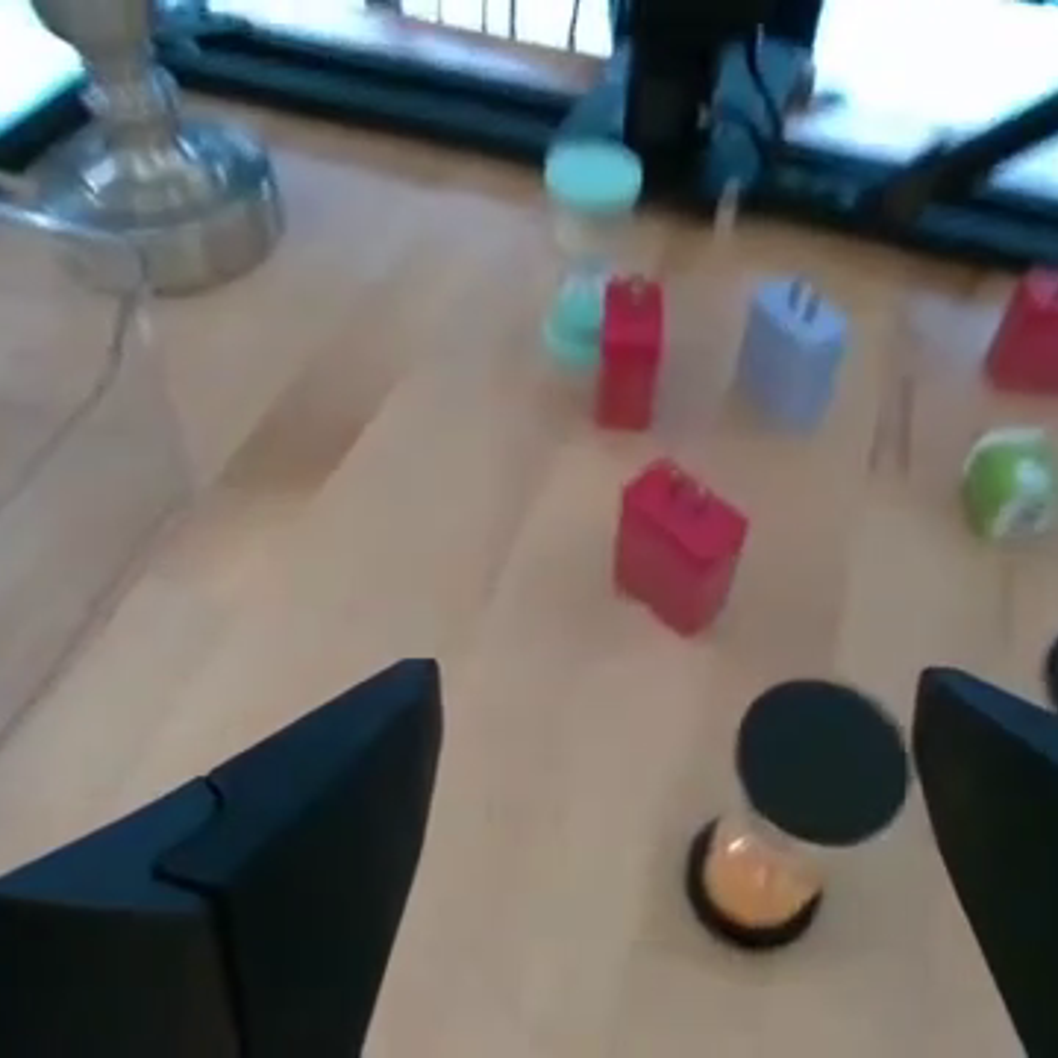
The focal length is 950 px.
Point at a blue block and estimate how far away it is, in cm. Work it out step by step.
Pixel: (794, 321)
Edges: (776, 422), (806, 284)
Size in the image = sqrt((806 - 776)^2 + (422 - 284)^2) = 141 px
True size: about 6.6 cm
Distance from the camera = focal length * true size / size in the image = 950 * 6.6 / 141 = 44.5 cm
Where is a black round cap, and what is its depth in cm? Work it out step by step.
Pixel: (821, 759)
Edges: (821, 683), (821, 844)
Size in the image = 844 - 683 = 161 px
True size: about 4.4 cm
Distance from the camera = focal length * true size / size in the image = 950 * 4.4 / 161 = 26.0 cm
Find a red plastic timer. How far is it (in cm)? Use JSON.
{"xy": [683, 527], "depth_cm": 35.6}
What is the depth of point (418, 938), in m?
0.31
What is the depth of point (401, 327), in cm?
50.2
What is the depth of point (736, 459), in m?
0.46
